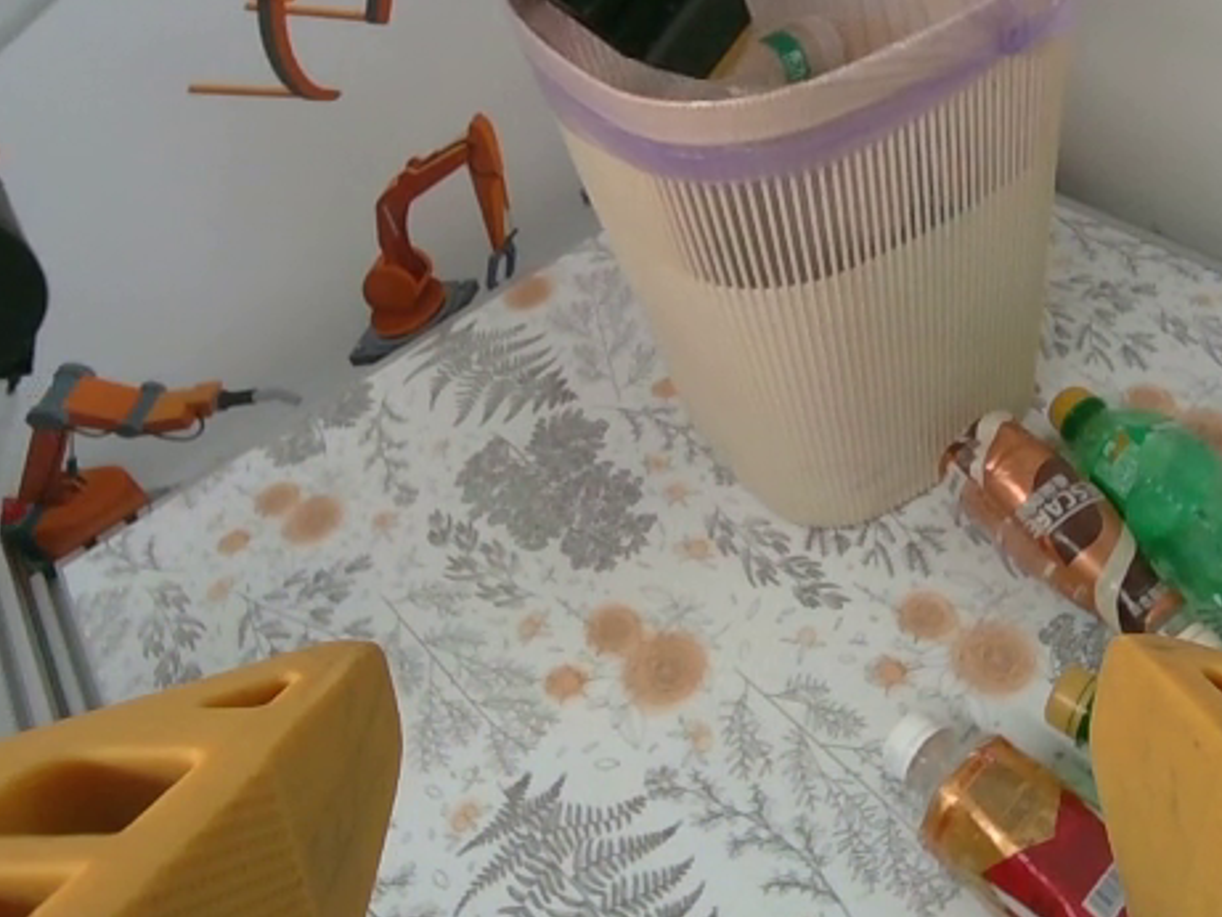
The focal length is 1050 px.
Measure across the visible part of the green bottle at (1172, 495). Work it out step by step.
Actual span ≈ 6.1 cm
Edge pixels: (1137, 540), (1210, 448)
Span in the image = √((1210 - 1137)² + (540 - 448)²) = 117 px
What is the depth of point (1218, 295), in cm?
69.0
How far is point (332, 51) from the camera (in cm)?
75.6
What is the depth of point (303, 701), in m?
0.08
